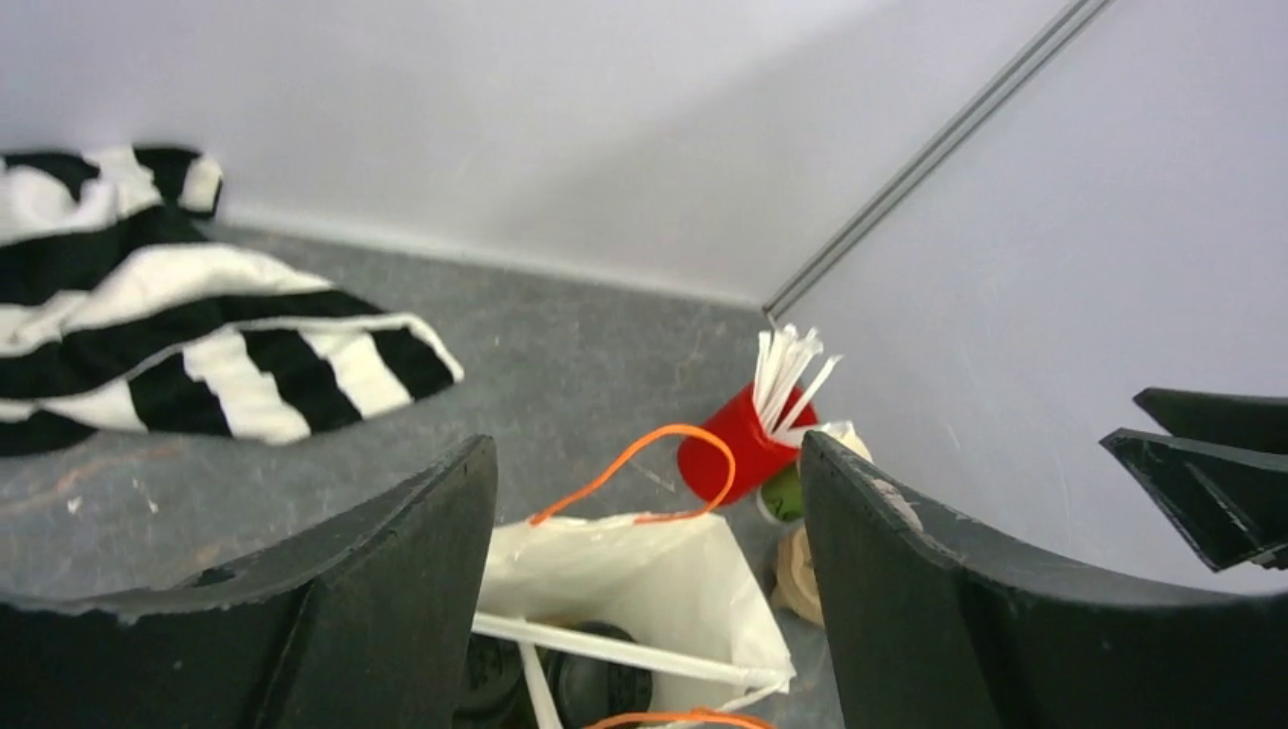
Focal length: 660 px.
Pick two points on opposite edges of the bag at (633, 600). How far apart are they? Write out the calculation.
Real size ≈ 16.9 cm
Edges: (502, 638), (748, 567)
Apparent size = √((748 − 502)² + (638 − 567)²) = 256 px
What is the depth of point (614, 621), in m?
0.539
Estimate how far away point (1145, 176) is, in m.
0.772
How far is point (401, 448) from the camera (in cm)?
65.8
